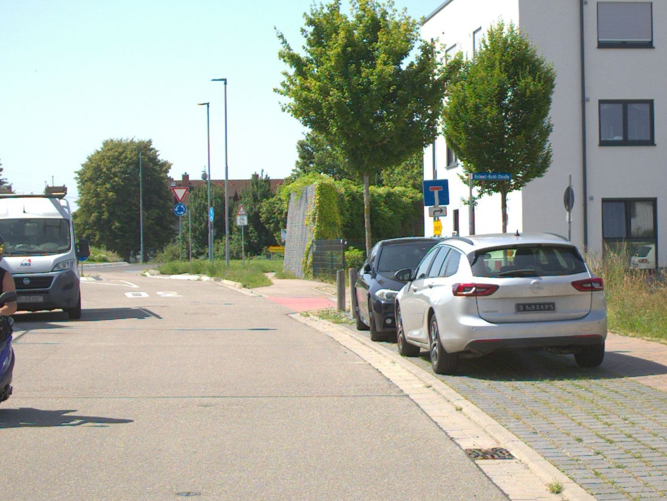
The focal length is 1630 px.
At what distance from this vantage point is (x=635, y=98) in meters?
47.3

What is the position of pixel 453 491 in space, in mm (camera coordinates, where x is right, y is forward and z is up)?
(744, 10043, -1477)

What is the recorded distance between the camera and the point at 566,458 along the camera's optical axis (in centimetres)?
1119

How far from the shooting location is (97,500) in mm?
9643

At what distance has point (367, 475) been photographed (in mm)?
10608

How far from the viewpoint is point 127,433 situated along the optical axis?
12.8 metres

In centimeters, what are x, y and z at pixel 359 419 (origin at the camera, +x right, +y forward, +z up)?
(22, 1386, -143)

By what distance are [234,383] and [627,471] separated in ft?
23.8

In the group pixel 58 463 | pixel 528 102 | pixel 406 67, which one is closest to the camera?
pixel 58 463

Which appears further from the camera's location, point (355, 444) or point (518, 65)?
point (518, 65)

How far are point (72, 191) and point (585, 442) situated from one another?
2185cm

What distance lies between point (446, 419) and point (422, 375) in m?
4.41

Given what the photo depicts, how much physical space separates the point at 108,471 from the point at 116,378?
7.04m

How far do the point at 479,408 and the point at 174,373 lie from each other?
5.02 meters

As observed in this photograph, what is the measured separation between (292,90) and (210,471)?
791 inches

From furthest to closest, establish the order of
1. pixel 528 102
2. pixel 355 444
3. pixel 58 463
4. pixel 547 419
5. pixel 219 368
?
pixel 528 102 > pixel 219 368 > pixel 547 419 > pixel 355 444 > pixel 58 463

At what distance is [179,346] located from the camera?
74.7 feet

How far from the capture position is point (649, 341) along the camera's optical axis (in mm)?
21418

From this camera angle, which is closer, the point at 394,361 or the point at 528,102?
the point at 394,361

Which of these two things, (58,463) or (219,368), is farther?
(219,368)

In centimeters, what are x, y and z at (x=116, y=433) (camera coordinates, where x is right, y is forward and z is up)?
(-170, 1280, -142)

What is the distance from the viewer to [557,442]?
12.0 metres

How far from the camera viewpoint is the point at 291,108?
3023 centimetres
